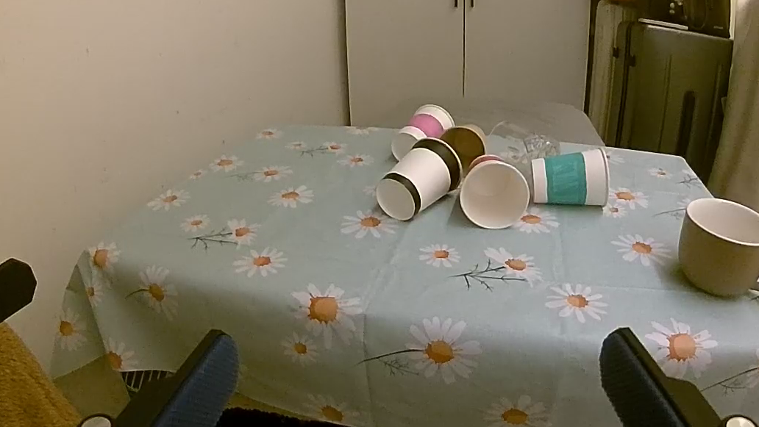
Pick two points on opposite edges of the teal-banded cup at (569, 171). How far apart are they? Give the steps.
Actual span ~ 6.0 cm
Edges: (569, 153), (569, 204)
Span in the image = 204 - 153 = 51 px
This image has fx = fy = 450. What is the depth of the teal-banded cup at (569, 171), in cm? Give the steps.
Depth = focal length * actual span / span in the image = 450 * 6.0 / 51 = 52.9 cm
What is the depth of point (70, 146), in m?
0.674
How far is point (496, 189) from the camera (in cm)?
48.0
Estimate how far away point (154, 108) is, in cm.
89.7
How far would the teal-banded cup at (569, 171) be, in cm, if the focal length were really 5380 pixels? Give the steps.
Depth = focal length * actual span / span in the image = 5380 * 6.0 / 51 = 632.9 cm
